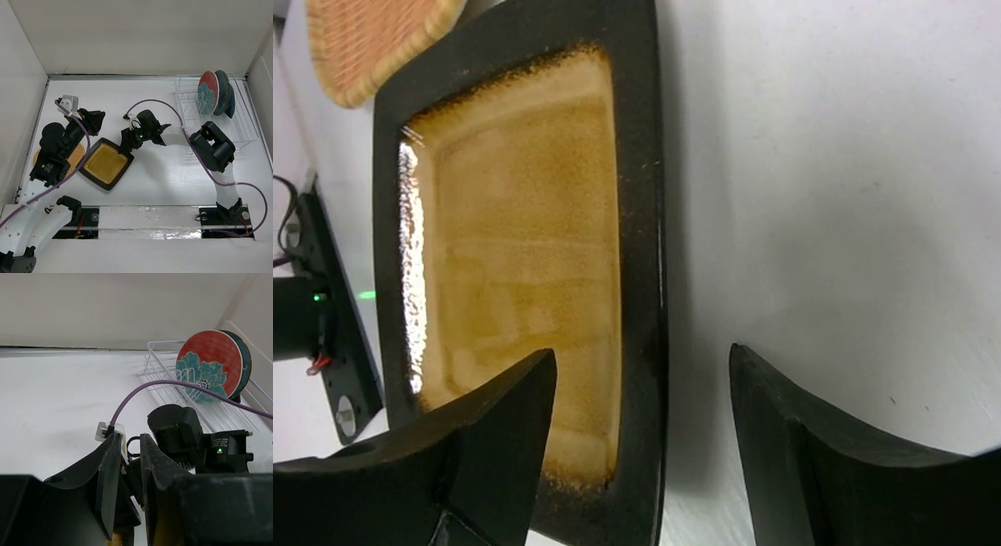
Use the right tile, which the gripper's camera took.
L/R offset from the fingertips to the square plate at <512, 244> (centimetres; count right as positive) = -5.9
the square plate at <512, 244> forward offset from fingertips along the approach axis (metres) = 0.072
